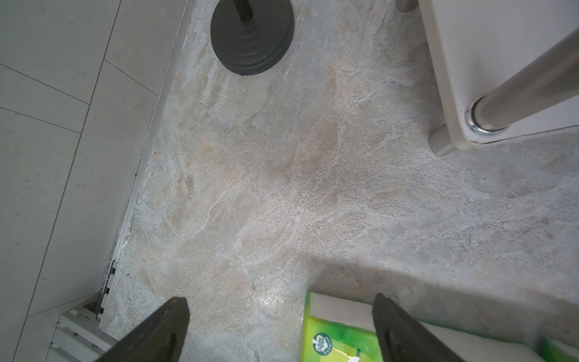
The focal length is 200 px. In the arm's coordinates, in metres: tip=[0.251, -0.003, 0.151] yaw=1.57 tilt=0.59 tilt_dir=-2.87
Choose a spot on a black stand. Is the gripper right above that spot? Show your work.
Black stand: at (252, 30)
Where the gripper would land: (304, 247)
Error right in the picture: about -0.059 m
Error up in the picture: about 0.247 m
Picture right, in the arm's axes = (cos(yaw), sin(yaw)) = (cos(1.57), sin(1.57)) = (0.001, 1.000)
Picture up, in the arm's axes = (-sin(yaw), cos(yaw)) = (-1.000, 0.001)
Move = error right * picture right + error up * picture up = -0.059 * (0.001, 1.000) + 0.247 * (-1.000, 0.001) = (-0.247, -0.059) m
New position = tip + move = (0.251, -0.003) + (-0.247, -0.059) = (0.004, -0.062) m
Length of the move = sqrt((-0.247)^2 + (-0.059)^2) = 0.254 m
Lined up (within 0.02 m)? 0.254 >= 0.02, so no
